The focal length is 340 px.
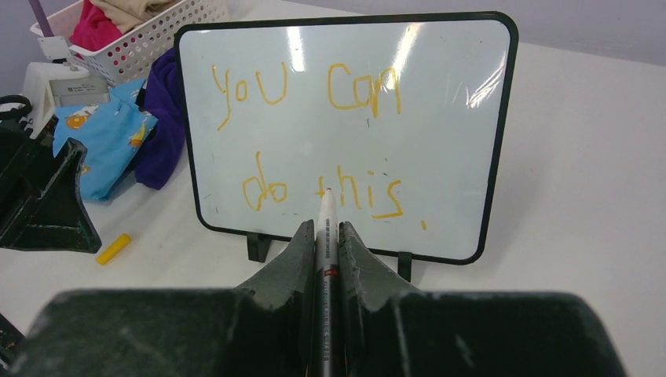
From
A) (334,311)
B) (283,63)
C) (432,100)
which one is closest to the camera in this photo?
(334,311)

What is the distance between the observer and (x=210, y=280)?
366 mm

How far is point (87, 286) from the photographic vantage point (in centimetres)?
37.9

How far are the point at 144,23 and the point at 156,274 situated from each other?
1.408ft

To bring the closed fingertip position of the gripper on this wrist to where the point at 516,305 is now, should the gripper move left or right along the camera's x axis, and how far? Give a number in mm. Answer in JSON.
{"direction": "right", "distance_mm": 20}

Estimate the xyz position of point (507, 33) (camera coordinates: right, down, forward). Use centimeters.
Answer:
(12.9, -11.5, 24.7)

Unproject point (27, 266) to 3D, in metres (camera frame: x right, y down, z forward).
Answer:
(-0.365, 0.092, 0.404)

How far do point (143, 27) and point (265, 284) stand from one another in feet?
2.082

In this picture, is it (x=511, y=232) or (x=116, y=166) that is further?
(x=116, y=166)

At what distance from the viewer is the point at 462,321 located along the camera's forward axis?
0.106 feet

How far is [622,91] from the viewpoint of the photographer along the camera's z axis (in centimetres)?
46.9

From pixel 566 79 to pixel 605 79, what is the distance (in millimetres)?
50

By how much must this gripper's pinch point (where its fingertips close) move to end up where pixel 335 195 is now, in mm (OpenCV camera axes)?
(6, -11, 178)

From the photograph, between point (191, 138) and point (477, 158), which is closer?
point (477, 158)

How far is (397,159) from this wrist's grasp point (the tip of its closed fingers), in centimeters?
16.8

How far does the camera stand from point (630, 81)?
478 millimetres

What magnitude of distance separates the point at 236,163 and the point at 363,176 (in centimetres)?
13.0

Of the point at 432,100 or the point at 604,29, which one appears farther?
the point at 604,29

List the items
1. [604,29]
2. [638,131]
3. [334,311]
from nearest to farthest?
[334,311], [638,131], [604,29]

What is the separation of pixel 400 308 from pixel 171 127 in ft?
1.630

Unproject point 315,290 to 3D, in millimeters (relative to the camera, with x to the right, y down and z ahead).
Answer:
(-5, 31, 103)

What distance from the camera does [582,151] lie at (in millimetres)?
417

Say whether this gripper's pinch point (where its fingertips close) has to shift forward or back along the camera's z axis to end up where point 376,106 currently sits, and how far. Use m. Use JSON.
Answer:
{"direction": "forward", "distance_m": 0.141}

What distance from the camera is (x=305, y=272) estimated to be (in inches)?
3.62

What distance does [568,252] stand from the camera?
34.4 centimetres

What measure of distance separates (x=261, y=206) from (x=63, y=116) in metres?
0.422

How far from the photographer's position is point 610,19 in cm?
49.1
